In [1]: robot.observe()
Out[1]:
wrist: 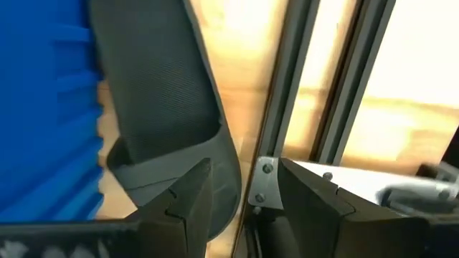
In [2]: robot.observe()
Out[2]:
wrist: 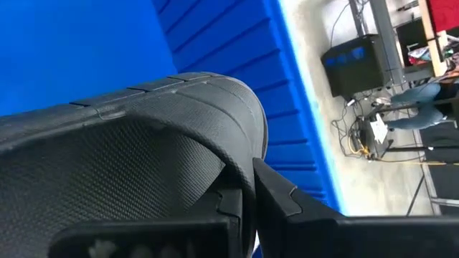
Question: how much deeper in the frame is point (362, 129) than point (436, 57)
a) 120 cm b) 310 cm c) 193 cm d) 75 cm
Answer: d

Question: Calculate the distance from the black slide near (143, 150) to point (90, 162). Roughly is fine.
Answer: 3 cm.

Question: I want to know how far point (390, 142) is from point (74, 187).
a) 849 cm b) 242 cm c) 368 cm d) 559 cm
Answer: c

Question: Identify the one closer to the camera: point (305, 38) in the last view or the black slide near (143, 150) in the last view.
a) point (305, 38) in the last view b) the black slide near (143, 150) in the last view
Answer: b

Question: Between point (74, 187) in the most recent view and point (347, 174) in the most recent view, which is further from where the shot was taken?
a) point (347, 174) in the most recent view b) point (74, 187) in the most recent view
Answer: a

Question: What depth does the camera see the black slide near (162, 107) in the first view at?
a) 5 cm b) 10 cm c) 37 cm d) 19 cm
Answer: d

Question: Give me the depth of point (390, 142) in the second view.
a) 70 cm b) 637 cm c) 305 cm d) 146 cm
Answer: c

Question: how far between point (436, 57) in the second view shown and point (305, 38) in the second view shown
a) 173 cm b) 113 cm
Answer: b

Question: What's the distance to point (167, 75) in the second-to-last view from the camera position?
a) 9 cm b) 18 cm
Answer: b

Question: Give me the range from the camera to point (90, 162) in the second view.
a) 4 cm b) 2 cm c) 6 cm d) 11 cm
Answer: d

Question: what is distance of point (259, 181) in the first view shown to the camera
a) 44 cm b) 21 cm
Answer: b

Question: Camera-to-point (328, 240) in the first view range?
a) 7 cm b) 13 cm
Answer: a

